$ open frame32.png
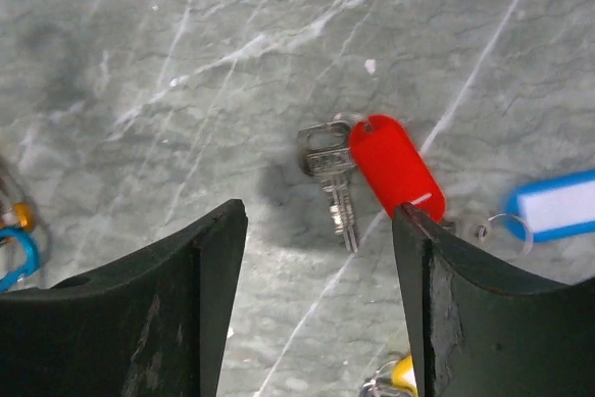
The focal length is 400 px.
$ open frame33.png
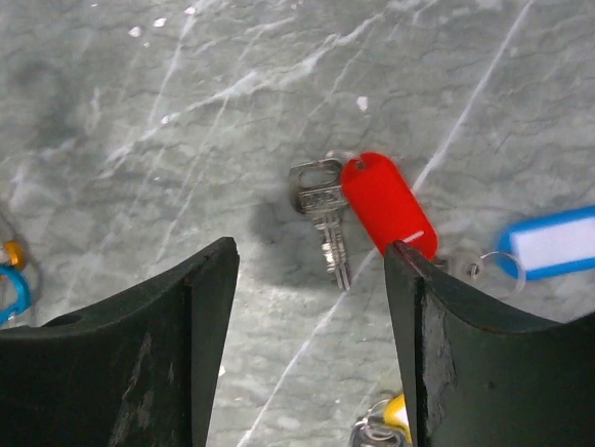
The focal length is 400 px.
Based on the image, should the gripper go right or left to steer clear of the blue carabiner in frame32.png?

right

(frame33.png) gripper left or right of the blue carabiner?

right

